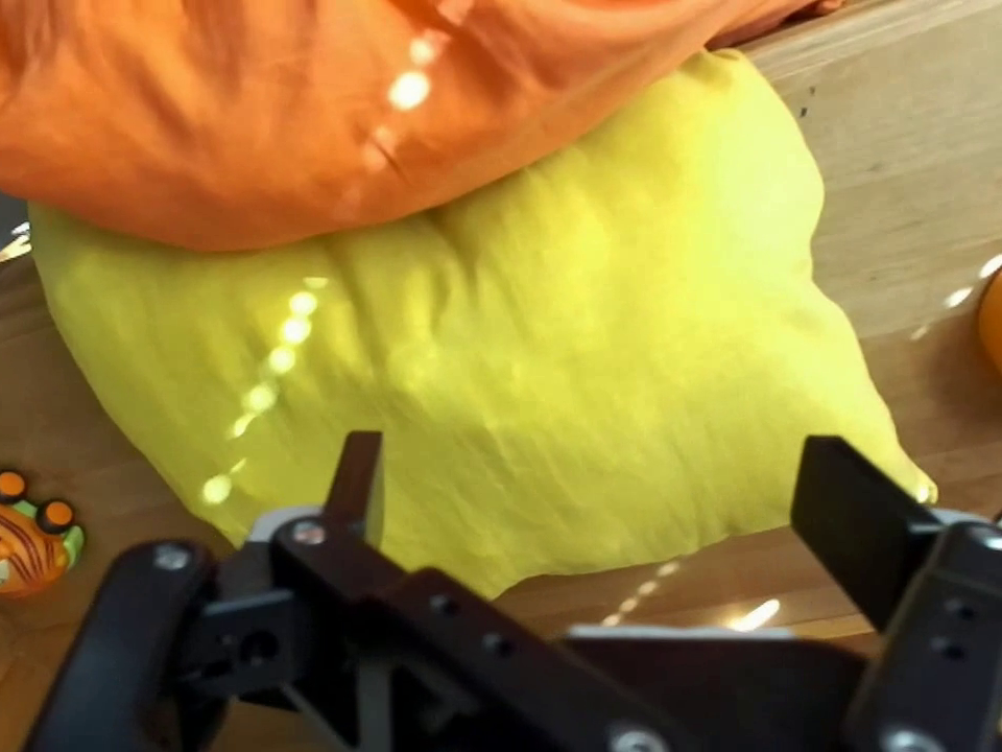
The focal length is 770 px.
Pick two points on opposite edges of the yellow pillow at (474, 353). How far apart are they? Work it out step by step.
True size ~ 38.4 cm
Edge pixels: (126, 434), (810, 277)
Apparent size = sqrt((810 - 126)**2 + (434 - 277)**2) = 702 px
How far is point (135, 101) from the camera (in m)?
0.300
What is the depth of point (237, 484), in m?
0.450
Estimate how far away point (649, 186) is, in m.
0.328
